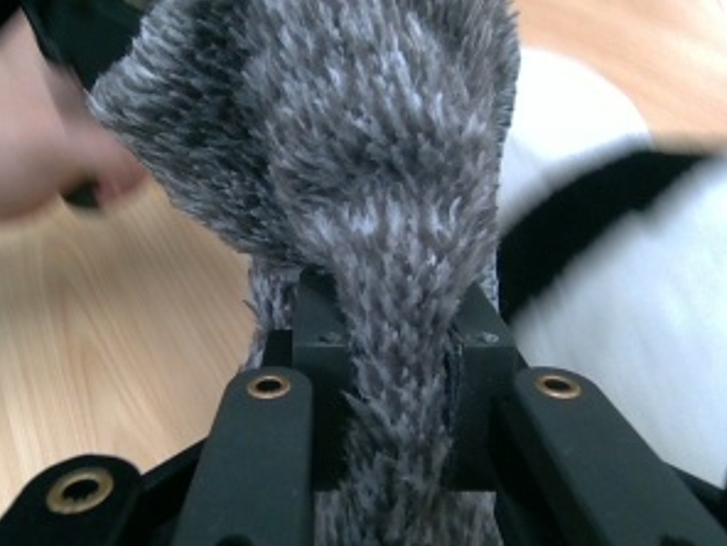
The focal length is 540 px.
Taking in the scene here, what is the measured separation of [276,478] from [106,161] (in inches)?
7.31

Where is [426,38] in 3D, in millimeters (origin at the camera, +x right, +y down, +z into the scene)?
(9, -33, 74)

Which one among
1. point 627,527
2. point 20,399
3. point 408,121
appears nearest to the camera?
point 627,527

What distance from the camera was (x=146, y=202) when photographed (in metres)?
0.33

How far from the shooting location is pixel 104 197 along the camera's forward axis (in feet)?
0.75

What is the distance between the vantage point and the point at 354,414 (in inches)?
3.01

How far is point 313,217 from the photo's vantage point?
8.1 centimetres

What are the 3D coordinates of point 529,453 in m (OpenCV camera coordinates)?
(0.020, 0.022, 0.065)

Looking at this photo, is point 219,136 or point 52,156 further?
point 52,156

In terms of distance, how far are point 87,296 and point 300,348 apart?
0.855 feet

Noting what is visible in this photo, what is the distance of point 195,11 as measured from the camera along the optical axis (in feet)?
0.24

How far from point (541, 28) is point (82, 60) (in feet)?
1.05

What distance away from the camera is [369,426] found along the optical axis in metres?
0.07

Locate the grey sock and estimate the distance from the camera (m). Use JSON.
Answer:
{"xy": [359, 134], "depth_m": 0.074}

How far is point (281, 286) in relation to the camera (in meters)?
0.10

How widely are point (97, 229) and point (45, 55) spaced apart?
168 millimetres

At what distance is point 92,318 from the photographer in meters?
0.28

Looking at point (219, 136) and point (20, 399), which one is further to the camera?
point (20, 399)

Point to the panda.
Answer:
(703, 333)
